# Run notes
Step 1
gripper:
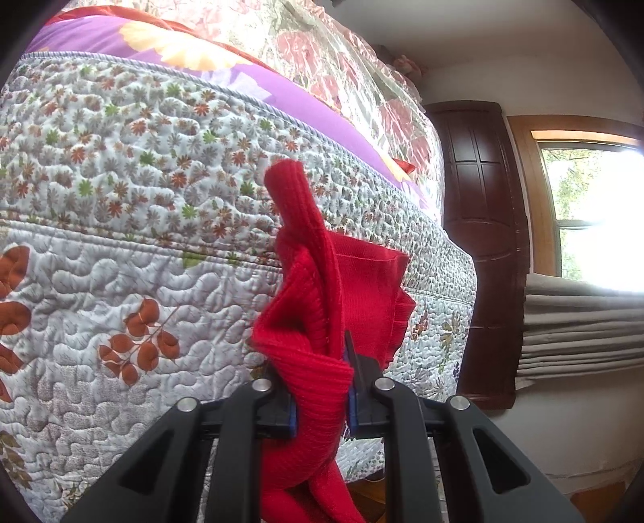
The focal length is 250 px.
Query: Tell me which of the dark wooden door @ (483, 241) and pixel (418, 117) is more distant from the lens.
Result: The dark wooden door @ (483, 241)
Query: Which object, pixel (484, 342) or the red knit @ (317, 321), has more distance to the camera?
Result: Pixel (484, 342)
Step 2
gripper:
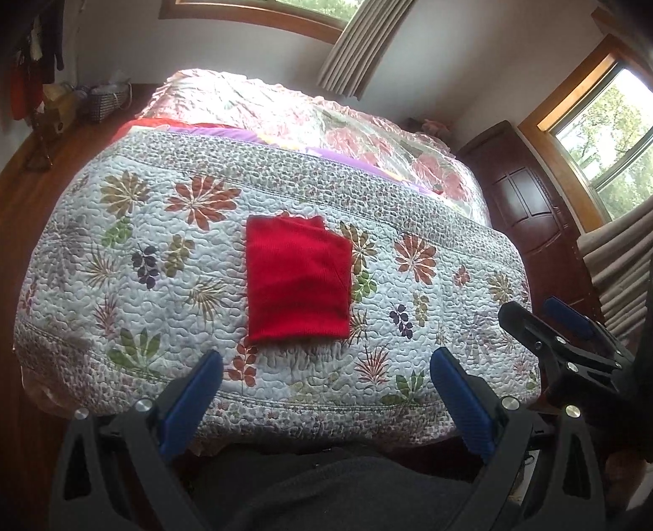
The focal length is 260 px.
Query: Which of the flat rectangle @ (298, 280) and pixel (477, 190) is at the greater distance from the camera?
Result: Pixel (477, 190)
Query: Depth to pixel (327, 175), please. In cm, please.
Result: 68.7cm
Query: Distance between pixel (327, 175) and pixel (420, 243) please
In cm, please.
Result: 33.8cm
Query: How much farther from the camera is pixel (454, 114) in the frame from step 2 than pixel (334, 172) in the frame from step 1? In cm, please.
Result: 159.4cm
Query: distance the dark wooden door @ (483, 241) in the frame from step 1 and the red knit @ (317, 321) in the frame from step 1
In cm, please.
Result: 129.8cm
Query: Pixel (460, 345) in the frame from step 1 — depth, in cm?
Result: 76.7cm
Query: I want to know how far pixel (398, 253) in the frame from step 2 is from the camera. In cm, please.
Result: 68.9cm
